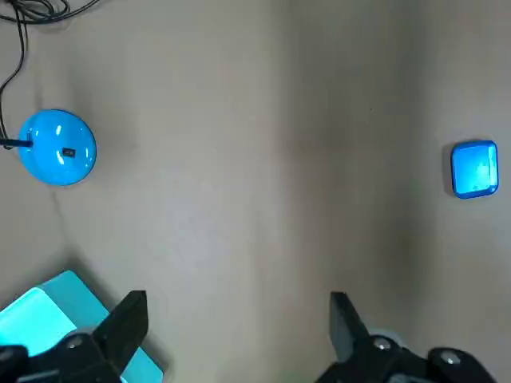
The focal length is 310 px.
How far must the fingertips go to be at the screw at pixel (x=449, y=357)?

93 millimeters

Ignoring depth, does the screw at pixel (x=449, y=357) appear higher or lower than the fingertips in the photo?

lower

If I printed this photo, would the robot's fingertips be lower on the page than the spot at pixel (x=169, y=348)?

no

